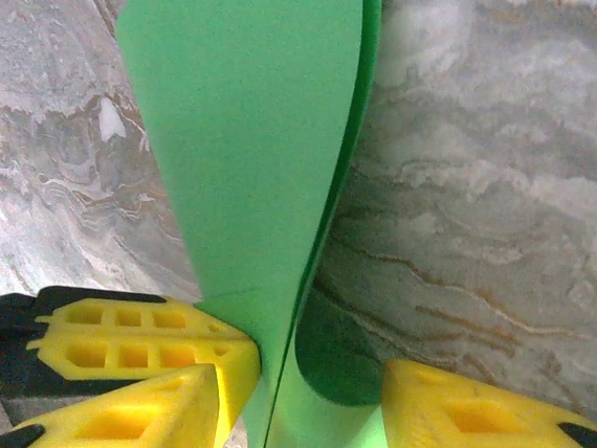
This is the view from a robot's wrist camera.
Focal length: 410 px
Looking at this photo, what's the depth of the spot at pixel (x=567, y=53), in cm? No need to be exact. Answer in a sentence.
The distance between the camera and the spot at pixel (x=567, y=53) comes out to 7 cm.

Compute the depth of the spot at pixel (x=469, y=172) in camera coordinates. Give it in cm. No need to be exact. Answer in a sentence.
In camera coordinates, the spot at pixel (x=469, y=172) has a depth of 8 cm.

For this image, is the camera closer to the spot at pixel (x=3, y=36) or not, when compared with the spot at pixel (x=76, y=119)? Yes or no?
No

Is the spot at pixel (x=341, y=326) less than 5.1 cm away from where the picture was taken? Yes or no?
No

distance from camera to the spot at pixel (x=256, y=401), in cm? No need to be exact. Answer in a sentence.
The spot at pixel (x=256, y=401) appears at a camera distance of 14 cm.

Has the spot at pixel (x=170, y=4) got more than 20 cm of space between it and the camera? Yes or no?
No

Q: distance between the spot at pixel (x=170, y=4) and the spot at pixel (x=469, y=172), in cm? No need to be exact. Answer in a sentence.
The direct distance between the spot at pixel (x=170, y=4) and the spot at pixel (x=469, y=172) works out to 10 cm.

